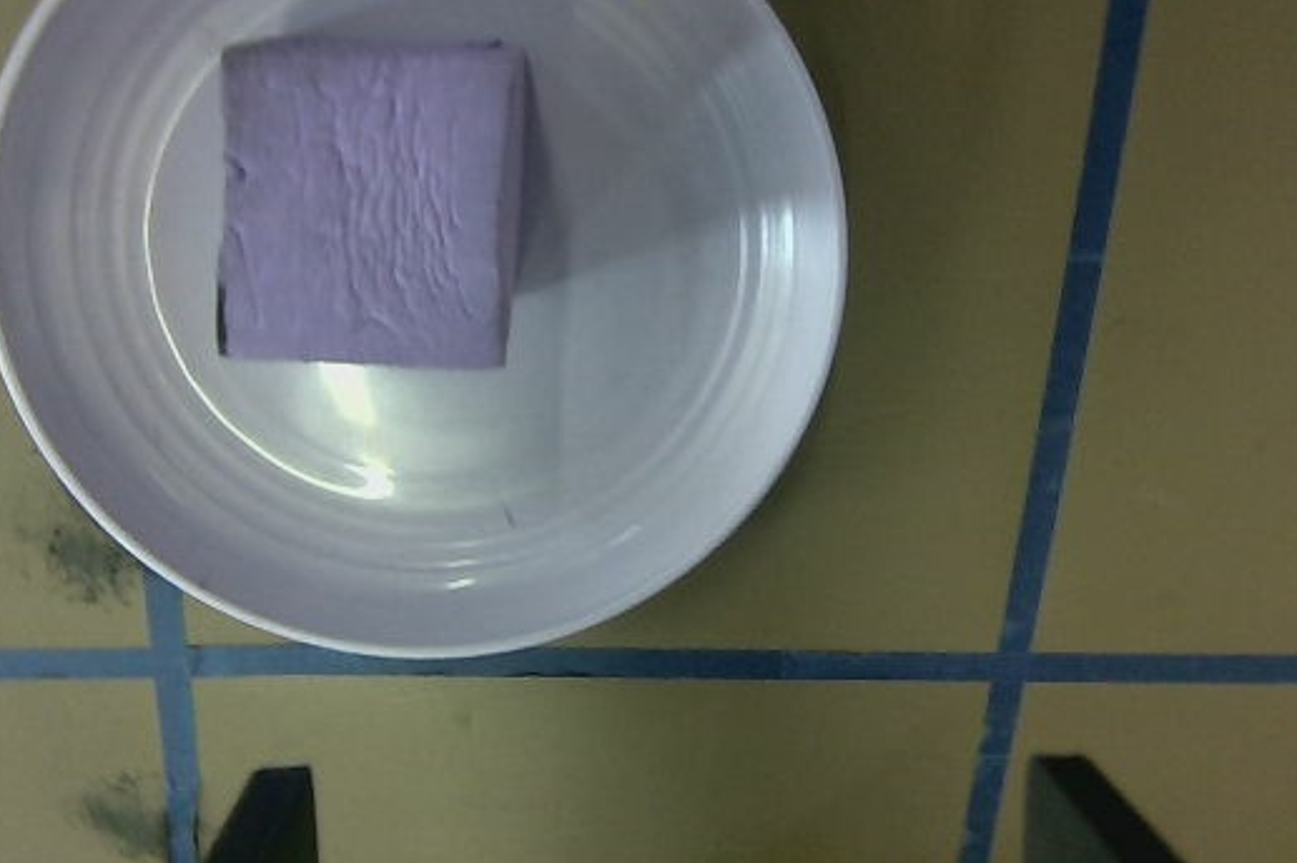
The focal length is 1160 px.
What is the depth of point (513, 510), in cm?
30.7
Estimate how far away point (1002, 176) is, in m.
0.290
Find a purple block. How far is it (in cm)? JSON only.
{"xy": [370, 199], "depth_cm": 22.1}
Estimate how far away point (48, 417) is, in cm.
27.5
